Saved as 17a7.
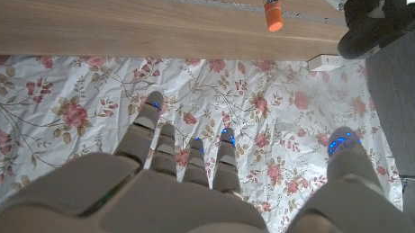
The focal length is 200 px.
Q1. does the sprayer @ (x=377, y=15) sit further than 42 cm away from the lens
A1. no

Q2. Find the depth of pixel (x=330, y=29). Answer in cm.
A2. 65.0 cm

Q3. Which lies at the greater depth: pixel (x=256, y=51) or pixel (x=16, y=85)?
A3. pixel (x=256, y=51)

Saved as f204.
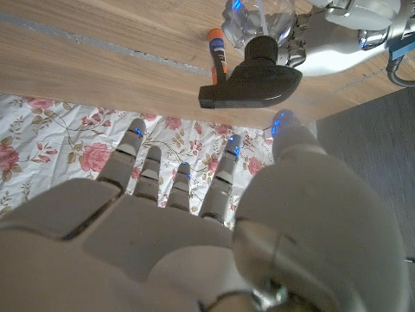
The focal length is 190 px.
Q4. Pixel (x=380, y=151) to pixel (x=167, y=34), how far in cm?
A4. 200.2 cm

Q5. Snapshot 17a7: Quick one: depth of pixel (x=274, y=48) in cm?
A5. 72.8 cm

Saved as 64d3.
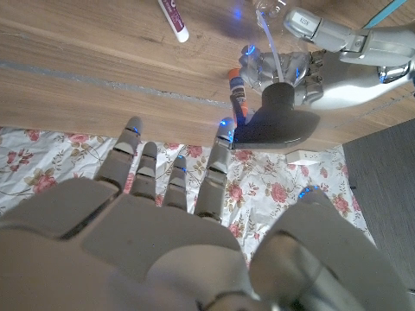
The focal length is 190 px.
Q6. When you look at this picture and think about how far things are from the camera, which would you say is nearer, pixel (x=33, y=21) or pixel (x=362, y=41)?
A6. pixel (x=362, y=41)

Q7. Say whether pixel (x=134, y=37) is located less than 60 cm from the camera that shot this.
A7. yes

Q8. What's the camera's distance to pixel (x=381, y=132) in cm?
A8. 172.8 cm

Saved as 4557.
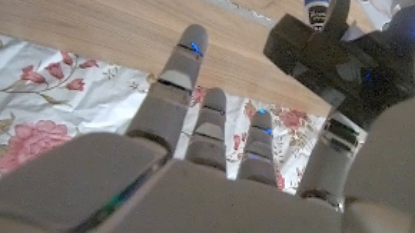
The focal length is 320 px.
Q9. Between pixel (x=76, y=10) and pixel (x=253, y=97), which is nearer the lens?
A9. pixel (x=76, y=10)

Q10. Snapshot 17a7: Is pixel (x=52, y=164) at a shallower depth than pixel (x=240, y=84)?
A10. yes

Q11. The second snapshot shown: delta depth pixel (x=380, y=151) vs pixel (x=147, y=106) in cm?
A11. 106.2 cm

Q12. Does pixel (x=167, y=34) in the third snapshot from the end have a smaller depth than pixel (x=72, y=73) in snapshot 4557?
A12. yes

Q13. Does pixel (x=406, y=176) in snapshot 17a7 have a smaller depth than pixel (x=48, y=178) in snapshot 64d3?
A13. no

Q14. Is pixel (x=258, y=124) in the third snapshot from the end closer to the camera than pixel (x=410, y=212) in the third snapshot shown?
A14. yes

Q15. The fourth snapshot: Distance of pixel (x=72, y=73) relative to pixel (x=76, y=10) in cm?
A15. 13.9 cm

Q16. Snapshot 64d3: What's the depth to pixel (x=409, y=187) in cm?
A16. 155.4 cm

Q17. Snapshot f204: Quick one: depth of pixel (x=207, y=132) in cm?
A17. 75.5 cm

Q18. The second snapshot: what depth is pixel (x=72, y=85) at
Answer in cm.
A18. 45.1 cm

